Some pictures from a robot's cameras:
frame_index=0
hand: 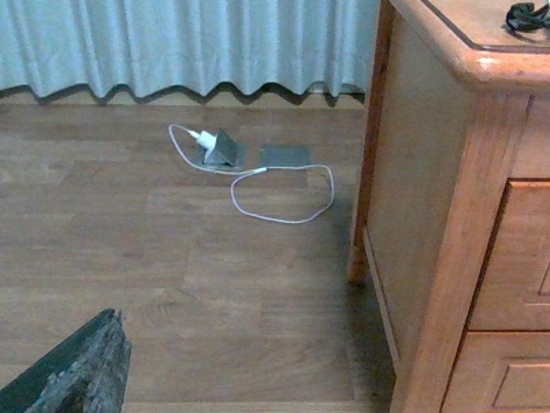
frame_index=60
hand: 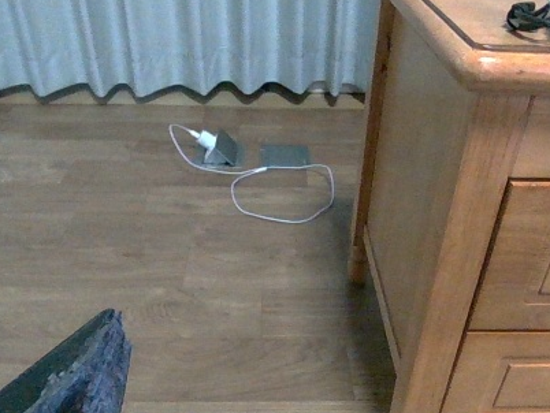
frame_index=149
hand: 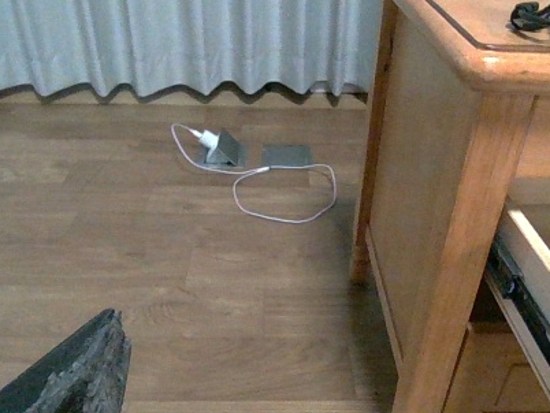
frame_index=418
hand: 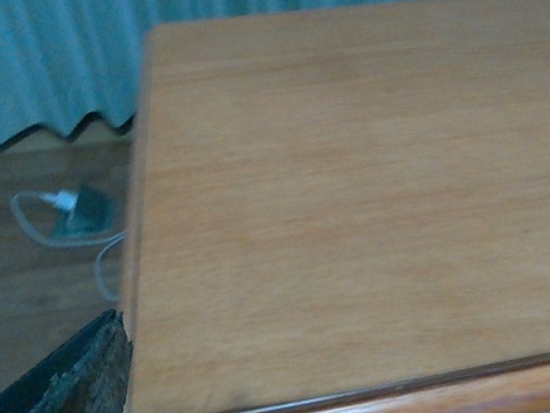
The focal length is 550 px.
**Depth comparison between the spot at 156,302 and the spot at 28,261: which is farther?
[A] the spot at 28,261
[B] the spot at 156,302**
A

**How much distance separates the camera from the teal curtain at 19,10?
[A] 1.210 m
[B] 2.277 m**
A

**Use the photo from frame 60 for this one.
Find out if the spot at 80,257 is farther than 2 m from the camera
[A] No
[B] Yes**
A

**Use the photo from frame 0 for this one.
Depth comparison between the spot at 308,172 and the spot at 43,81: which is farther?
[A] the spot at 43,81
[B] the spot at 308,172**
A

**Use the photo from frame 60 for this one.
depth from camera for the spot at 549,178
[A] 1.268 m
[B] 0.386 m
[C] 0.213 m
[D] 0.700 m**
B

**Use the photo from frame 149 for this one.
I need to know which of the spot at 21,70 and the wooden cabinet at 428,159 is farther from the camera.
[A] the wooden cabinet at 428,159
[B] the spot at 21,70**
B

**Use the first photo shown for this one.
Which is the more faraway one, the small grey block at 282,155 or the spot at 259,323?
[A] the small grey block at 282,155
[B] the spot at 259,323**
A

